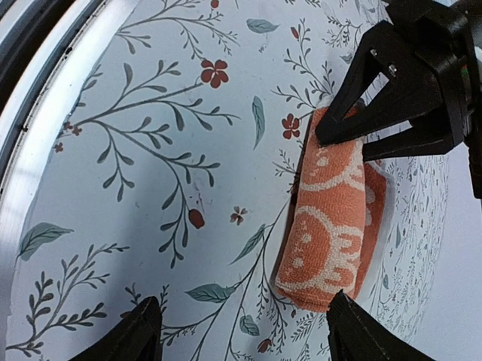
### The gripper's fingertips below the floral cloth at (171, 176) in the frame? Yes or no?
Yes.

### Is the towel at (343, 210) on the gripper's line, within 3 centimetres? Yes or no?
no

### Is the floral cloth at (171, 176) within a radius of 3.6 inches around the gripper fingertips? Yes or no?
yes

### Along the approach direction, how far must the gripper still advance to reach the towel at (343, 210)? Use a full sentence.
Along the tool axis, the towel at (343, 210) sits beyond the tool tip by 48 millimetres.

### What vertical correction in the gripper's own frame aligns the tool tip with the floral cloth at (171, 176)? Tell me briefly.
It's 37 millimetres up.

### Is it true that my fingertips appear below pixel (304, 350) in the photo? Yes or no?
No.

